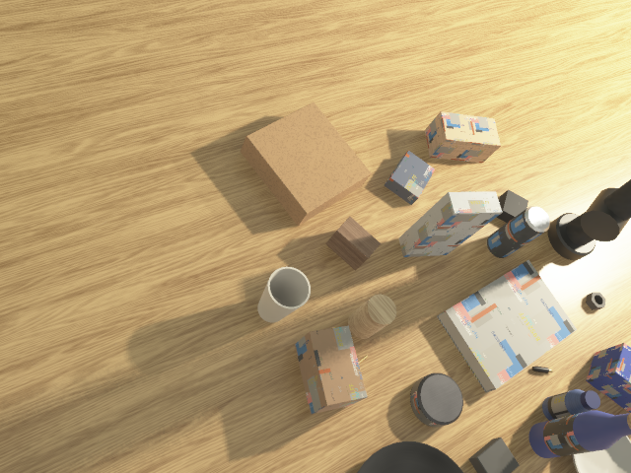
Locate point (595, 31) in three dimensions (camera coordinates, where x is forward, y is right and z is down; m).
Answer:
(1.640, 0.738, -0.541)

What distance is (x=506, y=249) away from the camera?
1.192m

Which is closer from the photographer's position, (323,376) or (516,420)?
(323,376)

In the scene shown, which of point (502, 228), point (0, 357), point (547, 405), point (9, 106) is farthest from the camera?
point (502, 228)

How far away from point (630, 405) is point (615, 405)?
0.085 ft

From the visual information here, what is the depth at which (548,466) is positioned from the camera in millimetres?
1079

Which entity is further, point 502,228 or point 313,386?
point 502,228

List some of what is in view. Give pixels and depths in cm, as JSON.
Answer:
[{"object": "block", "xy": [353, 243], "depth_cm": 106.6}, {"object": "box", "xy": [409, 177], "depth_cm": 120.0}]

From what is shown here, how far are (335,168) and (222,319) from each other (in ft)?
1.122

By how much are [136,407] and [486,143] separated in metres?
0.819

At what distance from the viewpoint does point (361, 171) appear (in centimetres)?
114.2

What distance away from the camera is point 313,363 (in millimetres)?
951

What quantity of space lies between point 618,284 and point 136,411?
0.989 m

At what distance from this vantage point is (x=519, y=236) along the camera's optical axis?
1.146 metres

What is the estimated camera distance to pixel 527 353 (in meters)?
1.121

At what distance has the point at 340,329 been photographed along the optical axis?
0.971 m

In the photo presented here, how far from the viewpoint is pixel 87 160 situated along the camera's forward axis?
1.038 m

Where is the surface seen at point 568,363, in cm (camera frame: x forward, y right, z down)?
(118.0, 47.9, 24.0)
